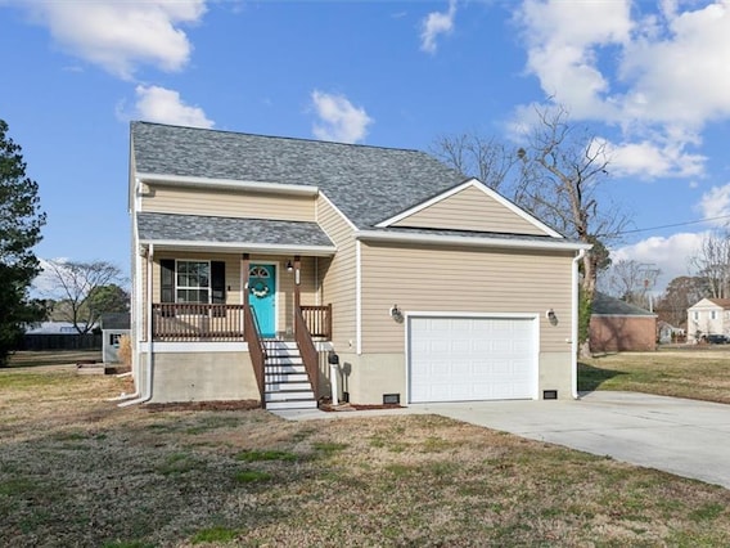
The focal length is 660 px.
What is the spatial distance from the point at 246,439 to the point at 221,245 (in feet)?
18.4

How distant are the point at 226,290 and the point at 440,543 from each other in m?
11.2

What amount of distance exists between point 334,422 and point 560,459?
413 centimetres

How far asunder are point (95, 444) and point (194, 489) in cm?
323

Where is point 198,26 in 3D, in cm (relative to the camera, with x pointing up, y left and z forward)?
(532, 358, 1411)

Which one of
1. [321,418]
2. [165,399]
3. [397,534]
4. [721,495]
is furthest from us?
[165,399]

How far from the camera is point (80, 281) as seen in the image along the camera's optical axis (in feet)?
189

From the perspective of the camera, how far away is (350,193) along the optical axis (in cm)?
1577

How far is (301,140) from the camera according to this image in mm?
19236

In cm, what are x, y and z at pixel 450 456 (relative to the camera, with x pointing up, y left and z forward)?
(-220, -103, 796)

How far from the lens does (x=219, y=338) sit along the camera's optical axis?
14031 mm

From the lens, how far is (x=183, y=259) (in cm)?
1484

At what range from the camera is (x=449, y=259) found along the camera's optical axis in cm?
1394

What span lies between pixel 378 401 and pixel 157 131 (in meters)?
9.91

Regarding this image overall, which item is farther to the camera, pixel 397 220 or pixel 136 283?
pixel 136 283

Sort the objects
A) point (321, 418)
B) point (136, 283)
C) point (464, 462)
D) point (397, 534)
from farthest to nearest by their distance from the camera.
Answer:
point (136, 283) → point (321, 418) → point (464, 462) → point (397, 534)

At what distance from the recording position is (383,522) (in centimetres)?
529

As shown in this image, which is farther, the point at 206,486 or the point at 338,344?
the point at 338,344

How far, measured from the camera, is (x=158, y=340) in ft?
44.5

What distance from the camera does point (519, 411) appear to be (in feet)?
40.9

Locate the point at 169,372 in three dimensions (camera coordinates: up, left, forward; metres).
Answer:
(-2.02, 4.03, 13.48)

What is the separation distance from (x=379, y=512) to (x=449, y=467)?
75.8 inches
